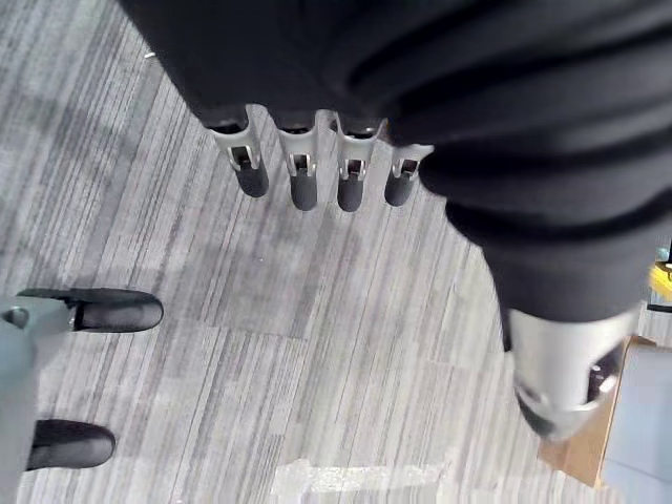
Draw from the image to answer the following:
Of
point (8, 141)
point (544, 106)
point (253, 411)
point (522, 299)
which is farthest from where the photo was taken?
point (253, 411)

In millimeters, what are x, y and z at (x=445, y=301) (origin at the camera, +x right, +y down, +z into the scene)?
(265, 80, 856)

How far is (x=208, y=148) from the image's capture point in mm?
566

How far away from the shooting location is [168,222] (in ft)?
1.797

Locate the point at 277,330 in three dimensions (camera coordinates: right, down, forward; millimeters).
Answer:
(-131, 117, 648)

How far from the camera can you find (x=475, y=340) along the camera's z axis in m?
0.933

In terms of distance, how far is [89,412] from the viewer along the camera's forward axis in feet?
1.719

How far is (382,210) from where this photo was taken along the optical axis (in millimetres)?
727

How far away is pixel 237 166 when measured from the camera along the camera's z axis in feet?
0.479

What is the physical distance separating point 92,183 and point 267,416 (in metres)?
0.506

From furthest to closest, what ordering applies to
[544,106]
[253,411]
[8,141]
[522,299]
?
[253,411], [8,141], [522,299], [544,106]

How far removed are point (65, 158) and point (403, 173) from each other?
55.7 centimetres

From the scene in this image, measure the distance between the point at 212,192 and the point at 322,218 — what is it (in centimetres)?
21.1

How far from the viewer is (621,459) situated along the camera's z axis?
3.323 feet

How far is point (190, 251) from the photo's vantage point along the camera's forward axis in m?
0.567

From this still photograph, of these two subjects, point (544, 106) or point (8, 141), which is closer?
point (544, 106)

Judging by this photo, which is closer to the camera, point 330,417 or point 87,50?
point 87,50

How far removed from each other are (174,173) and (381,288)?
0.468m

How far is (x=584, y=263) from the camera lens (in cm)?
5.8

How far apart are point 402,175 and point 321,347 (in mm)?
569

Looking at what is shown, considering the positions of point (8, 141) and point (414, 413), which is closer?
point (8, 141)

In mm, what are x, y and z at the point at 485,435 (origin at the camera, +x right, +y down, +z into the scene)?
(431, 500, 1002)

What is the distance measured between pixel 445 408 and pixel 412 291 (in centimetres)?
35.8
